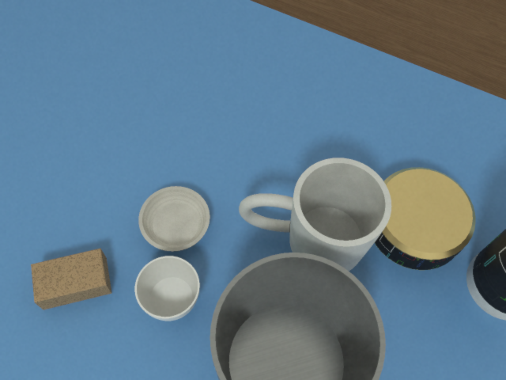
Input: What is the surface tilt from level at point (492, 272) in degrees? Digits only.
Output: 90
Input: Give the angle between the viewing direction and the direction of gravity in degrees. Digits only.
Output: 27
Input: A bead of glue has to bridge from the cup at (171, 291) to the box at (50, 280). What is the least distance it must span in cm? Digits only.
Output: 3
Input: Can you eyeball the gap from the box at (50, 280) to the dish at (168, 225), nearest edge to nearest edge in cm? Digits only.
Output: 3
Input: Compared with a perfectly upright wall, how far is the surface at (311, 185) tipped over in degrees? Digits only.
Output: 2
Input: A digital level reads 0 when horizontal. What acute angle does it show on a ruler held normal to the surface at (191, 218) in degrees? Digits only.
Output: 90
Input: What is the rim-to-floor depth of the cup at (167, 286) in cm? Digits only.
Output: 3
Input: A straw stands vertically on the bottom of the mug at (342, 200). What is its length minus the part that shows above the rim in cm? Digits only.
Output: 7
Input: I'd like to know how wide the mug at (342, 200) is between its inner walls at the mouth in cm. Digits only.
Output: 6
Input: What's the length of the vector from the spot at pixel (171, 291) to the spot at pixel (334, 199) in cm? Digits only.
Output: 16
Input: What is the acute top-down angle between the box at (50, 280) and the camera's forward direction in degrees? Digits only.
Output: 72
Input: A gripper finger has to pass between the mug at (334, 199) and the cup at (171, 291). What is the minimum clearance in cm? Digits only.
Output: 6
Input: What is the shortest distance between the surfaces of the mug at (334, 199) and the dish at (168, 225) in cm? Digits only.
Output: 3
